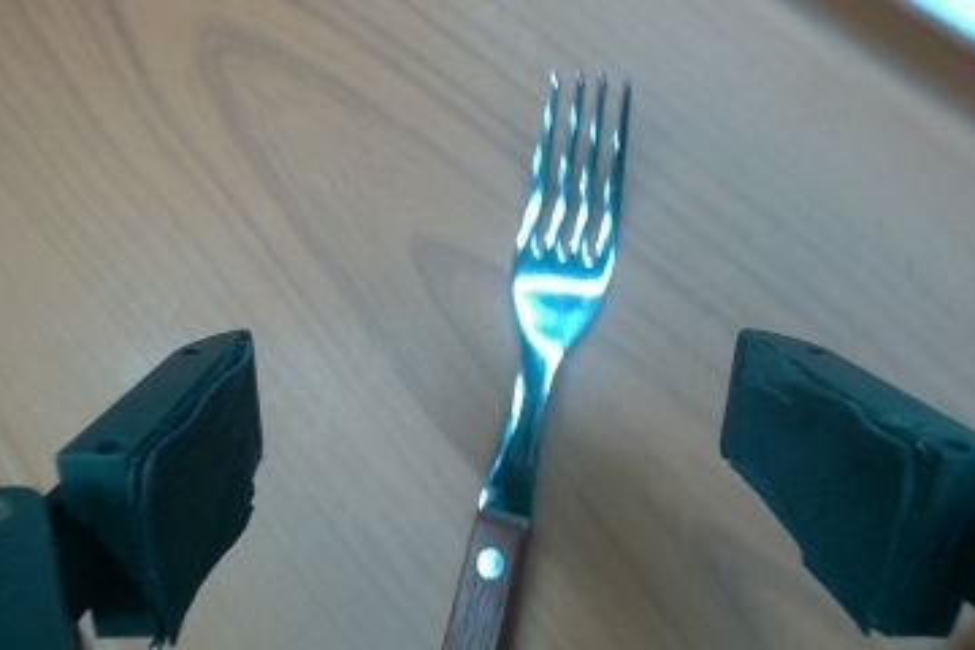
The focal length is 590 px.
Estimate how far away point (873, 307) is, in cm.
13.4
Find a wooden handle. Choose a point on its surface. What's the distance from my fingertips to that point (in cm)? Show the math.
Where the fingertips would meet: at (484, 359), depth ≈ 11.2 cm
Wooden handle: at (499, 534), depth ≈ 13.7 cm
Forward = object depth - fingertip depth = 13.7 - 11.2 = 2.5 cm
Right of the fingertips ≈ 0.6 cm
Down from the fingertips ≈ 4.2 cm
Straight-line distance = √(forward² + right² + down²) = √(2.5² + 0.6² + 4.2²) = 4.9 cm
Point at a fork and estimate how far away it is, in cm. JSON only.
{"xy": [564, 255], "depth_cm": 15.2}
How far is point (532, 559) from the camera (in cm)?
14.2
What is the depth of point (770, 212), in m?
0.143
